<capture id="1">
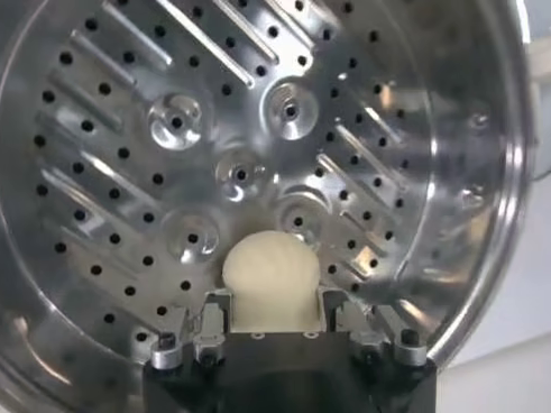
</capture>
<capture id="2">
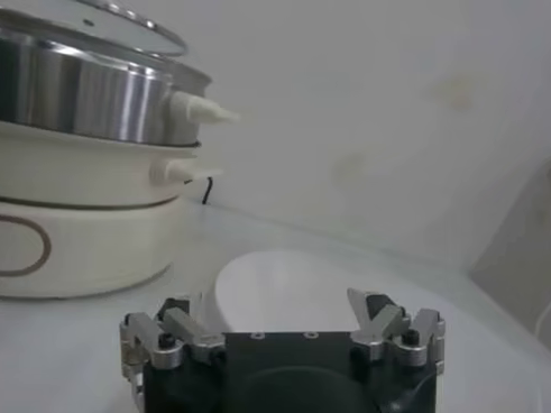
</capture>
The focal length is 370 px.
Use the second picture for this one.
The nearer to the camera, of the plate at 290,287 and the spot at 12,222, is the spot at 12,222.
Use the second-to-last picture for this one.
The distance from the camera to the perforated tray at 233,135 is 22.9 centimeters.
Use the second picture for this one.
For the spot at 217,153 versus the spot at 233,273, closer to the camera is the spot at 233,273.
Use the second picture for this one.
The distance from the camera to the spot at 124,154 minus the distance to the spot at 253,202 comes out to -44.0 centimeters.
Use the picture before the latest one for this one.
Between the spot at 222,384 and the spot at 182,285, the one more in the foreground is the spot at 222,384.
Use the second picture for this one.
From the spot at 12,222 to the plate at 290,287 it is 29.0 centimeters.
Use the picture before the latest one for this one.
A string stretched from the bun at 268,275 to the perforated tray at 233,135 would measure 8.9 centimeters.
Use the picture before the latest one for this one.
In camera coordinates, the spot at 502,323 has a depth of 51.8 centimeters.
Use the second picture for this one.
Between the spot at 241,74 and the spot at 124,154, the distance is 44.6 centimeters.
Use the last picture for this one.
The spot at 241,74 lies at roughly 69.5 centimeters from the camera.
